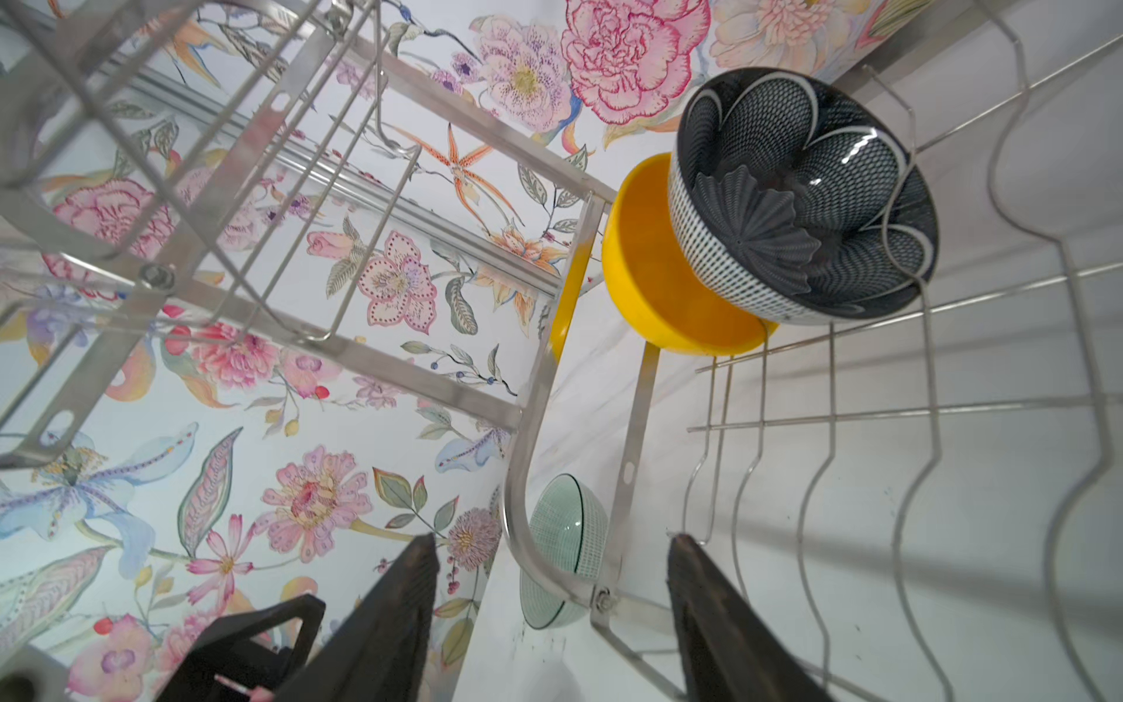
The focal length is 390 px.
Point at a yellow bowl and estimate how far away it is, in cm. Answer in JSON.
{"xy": [644, 267], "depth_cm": 19.7}
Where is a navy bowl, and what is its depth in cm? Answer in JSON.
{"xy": [808, 188], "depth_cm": 20.0}
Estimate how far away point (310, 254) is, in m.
0.66
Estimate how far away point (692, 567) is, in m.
0.08
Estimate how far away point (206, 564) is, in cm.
54.3
